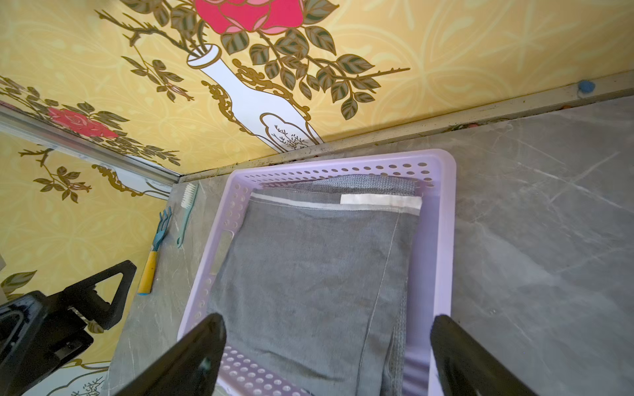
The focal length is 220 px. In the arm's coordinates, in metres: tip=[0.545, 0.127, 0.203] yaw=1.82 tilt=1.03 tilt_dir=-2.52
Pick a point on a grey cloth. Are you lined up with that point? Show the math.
Grey cloth: pixel (309, 287)
Spot straight below the gripper: (414, 321)
Error right in the image ≈ -0.103 m
Error up in the image ≈ 0.031 m
Image right, in the arm's axes = (cos(yaw), sin(yaw)) = (cos(1.82), sin(1.82)) = (-0.247, 0.969)
Image up, in the arm's axes = (-sin(yaw), cos(yaw)) = (-0.969, -0.247)
Move = error right × image right + error up × image up = -0.103 × (-0.247, 0.969) + 0.031 × (-0.969, -0.247) = (-0.005, -0.107) m
Goal = tip + move = (0.545, 0.127) + (-0.005, -0.107) = (0.540, 0.020) m
Length of the move = √((-0.005)² + (-0.107)²) = 0.107 m
Lined up (within 0.02 m)? 0.107 ≥ 0.02, so no
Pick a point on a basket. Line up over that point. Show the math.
Basket: pixel (245, 378)
Spot straight below the gripper: (414, 321)
Error right in the image ≈ -0.178 m
Error up in the image ≈ -0.056 m
Image right, in the arm's axes = (cos(yaw), sin(yaw)) = (cos(1.82), sin(1.82)) = (-0.247, 0.969)
Image up, in the arm's axes = (-sin(yaw), cos(yaw)) = (-0.969, -0.247)
Move = error right × image right + error up × image up = -0.178 × (-0.247, 0.969) + (-0.056) × (-0.969, -0.247) = (0.098, -0.159) m
Goal = tip + move = (0.545, 0.127) + (0.098, -0.159) = (0.643, -0.032) m
Length of the move = √(0.098² + (-0.159)²) = 0.187 m
Lined up before moving (within 0.02 m)? 0.187 ≥ 0.02, so no
